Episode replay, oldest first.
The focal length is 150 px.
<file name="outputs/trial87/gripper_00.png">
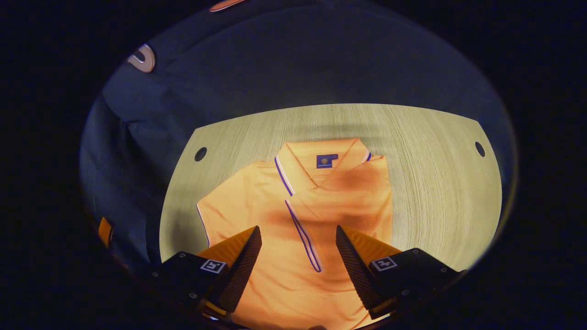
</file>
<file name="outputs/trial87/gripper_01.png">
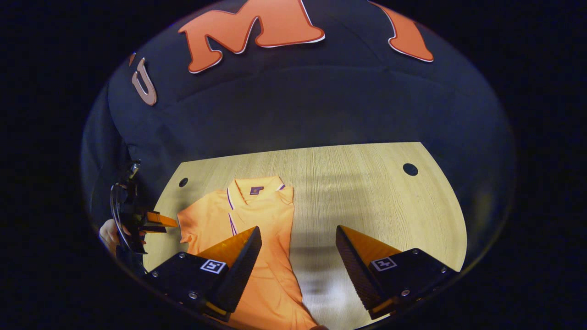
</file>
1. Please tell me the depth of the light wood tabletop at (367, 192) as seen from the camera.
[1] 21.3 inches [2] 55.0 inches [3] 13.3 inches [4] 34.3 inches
[3] 13.3 inches
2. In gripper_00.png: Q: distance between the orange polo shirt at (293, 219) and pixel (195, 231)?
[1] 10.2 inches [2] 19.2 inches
[1] 10.2 inches
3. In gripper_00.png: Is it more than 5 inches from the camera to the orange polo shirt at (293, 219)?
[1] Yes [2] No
[1] Yes
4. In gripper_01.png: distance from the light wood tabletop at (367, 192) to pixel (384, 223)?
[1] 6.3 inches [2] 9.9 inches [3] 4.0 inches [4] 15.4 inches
[3] 4.0 inches
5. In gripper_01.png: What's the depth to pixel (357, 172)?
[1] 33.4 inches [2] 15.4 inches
[2] 15.4 inches
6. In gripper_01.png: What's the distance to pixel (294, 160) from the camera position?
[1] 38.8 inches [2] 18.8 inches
[2] 18.8 inches
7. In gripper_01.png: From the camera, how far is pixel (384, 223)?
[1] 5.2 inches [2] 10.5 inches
[2] 10.5 inches
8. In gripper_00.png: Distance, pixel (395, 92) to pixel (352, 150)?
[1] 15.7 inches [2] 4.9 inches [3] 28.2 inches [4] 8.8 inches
[4] 8.8 inches
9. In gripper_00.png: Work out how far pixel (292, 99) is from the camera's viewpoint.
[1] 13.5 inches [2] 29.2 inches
[1] 13.5 inches
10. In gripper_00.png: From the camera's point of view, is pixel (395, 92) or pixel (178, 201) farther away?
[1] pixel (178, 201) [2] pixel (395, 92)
[1] pixel (178, 201)
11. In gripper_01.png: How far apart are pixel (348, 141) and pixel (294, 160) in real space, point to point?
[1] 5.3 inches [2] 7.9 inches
[2] 7.9 inches
